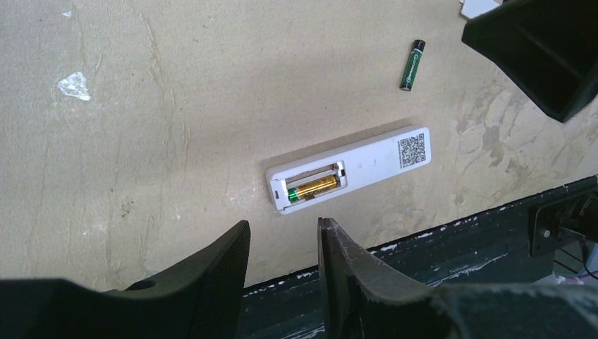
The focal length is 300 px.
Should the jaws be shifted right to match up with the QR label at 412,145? Yes.
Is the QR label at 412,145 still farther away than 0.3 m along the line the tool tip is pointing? No.
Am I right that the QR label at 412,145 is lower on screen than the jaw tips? No.
